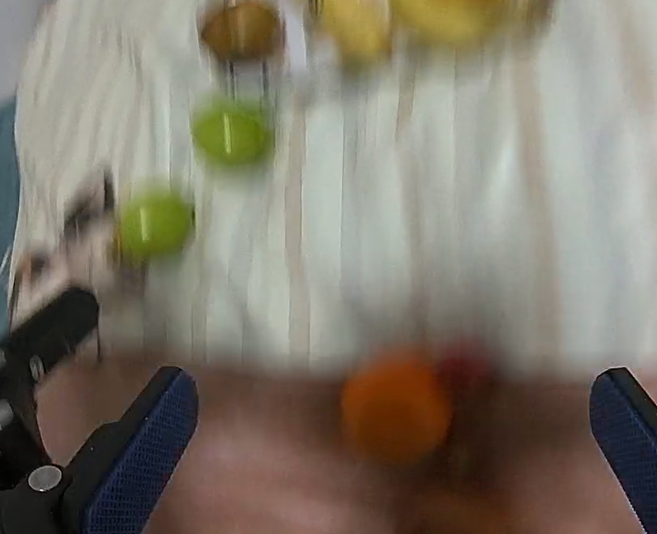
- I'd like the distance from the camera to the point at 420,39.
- about 26.6 centimetres
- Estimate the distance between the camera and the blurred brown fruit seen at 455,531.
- about 24.3 centimetres
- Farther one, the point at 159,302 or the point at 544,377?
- the point at 159,302
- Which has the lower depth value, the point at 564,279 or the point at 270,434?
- the point at 564,279
